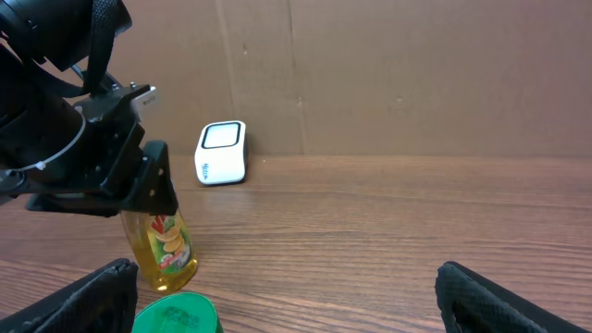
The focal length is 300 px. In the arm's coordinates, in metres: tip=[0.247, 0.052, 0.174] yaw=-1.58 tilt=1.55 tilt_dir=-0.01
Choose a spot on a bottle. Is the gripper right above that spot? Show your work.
Bottle: at (157, 232)
Where the gripper would land: below the picture
Offset right in the picture ≈ -0.153 m
Offset up in the picture ≈ 0.176 m
Picture right, in the arm's axes = (cos(yaw), sin(yaw)) = (cos(-1.58), sin(-1.58)) = (-0.009, -1.000)
Picture up, in the arm's axes = (-sin(yaw), cos(yaw)) = (1.000, -0.009)
Move = offset right × picture right + offset up × picture up = -0.153 × (-0.009, -1.000) + 0.176 × (1.000, -0.009) = (0.177, 0.151) m
Target = tip + move = (0.247, 0.052) + (0.177, 0.151) = (0.424, 0.203) m
Distance to move = √(0.177² + 0.151²) = 0.233 m
Lined up (within 0.02 m)? 0.233 ≥ 0.02, so no
